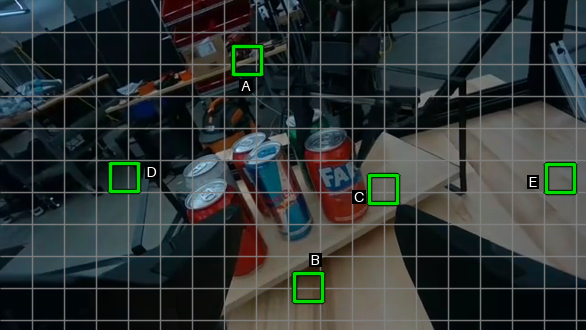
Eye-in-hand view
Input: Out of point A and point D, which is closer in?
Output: point A
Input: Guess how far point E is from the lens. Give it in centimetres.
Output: 41.3
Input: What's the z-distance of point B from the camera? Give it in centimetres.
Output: 40.2
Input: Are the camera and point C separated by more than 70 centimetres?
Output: no
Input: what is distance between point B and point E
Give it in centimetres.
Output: 38.6
